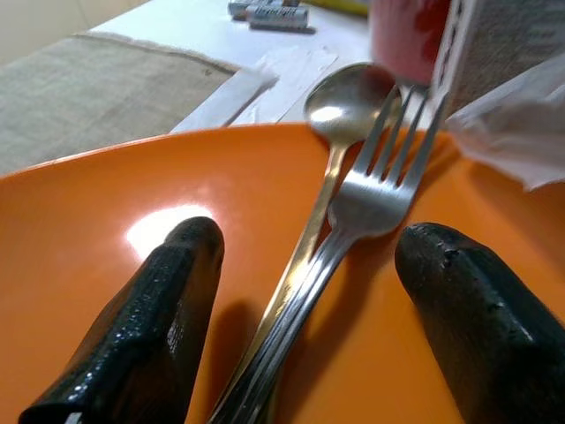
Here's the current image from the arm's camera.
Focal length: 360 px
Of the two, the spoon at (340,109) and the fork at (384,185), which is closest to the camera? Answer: The fork is closer to the camera.
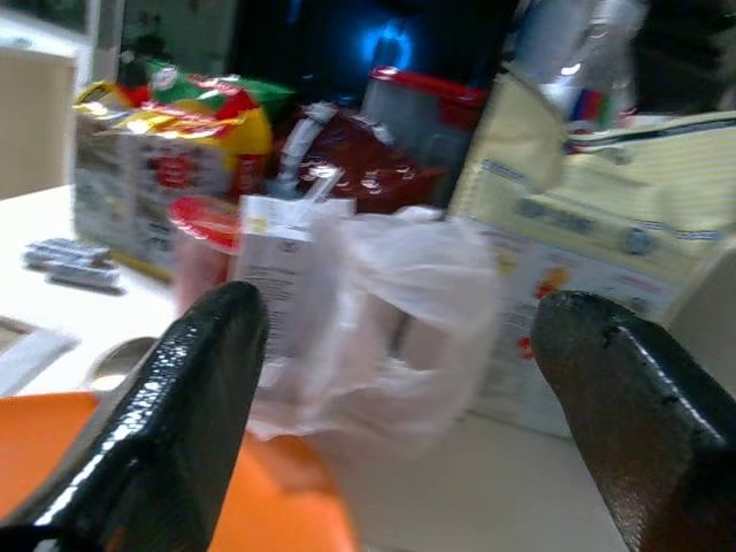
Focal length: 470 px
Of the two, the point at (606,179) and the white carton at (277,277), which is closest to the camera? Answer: The white carton at (277,277) is closer to the camera.
